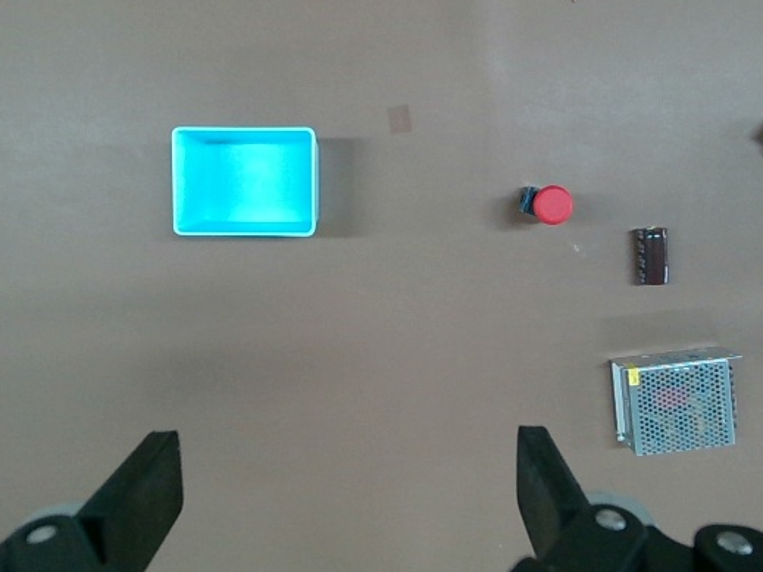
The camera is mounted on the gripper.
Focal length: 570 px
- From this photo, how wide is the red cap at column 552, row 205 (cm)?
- 3.9 centimetres
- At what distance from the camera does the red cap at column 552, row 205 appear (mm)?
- 554 millimetres
